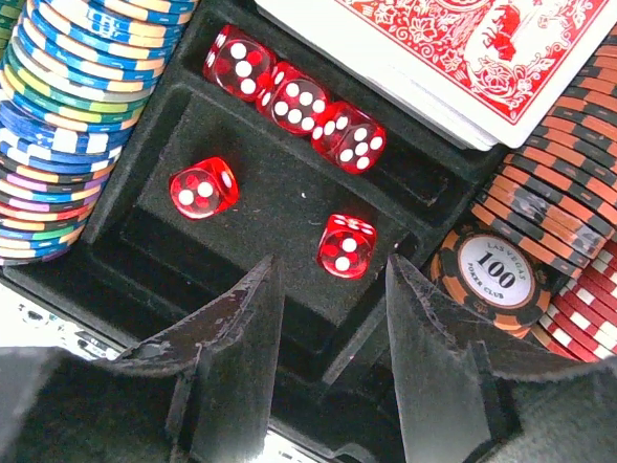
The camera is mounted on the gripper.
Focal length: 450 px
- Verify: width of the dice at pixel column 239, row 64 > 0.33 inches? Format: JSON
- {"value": true}
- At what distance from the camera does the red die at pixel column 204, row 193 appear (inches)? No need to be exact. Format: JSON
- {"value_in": 6}
